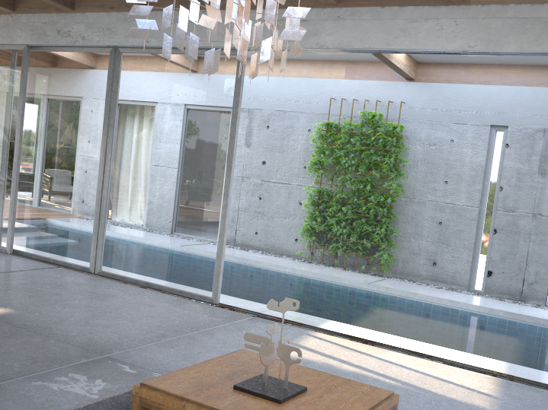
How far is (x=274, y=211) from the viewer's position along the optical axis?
38.4 feet

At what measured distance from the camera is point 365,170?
10.8m

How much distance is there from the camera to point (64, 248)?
8.47 metres

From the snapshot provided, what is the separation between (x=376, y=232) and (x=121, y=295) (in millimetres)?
4627

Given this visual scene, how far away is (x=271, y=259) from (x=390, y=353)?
203 inches

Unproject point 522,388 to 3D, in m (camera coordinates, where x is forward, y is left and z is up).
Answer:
(5.48, -2.02, -1.49)

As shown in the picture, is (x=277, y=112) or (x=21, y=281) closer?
(x=21, y=281)

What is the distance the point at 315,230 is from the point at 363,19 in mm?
5157

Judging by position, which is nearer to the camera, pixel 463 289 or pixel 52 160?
pixel 52 160

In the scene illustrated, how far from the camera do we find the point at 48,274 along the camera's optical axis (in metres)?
7.86

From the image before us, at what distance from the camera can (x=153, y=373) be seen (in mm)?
4804

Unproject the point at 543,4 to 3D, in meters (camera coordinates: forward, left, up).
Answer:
(5.50, -2.17, 1.62)

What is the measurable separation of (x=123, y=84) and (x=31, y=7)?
69.4 inches

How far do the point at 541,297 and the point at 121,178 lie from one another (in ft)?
19.7

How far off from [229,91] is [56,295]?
2.77m

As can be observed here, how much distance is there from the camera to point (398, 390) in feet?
16.6

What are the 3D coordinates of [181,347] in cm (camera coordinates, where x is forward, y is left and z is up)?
(553, 76, -117)

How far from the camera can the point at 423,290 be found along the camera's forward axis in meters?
9.66

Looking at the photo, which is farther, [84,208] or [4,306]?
[84,208]

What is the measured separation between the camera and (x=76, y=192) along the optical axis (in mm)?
8374

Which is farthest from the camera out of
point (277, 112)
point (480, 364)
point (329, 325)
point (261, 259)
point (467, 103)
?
point (277, 112)

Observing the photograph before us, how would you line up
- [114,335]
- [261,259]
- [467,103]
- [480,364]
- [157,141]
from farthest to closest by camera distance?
[261,259] → [467,103] → [157,141] → [480,364] → [114,335]

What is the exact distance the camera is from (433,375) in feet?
18.2
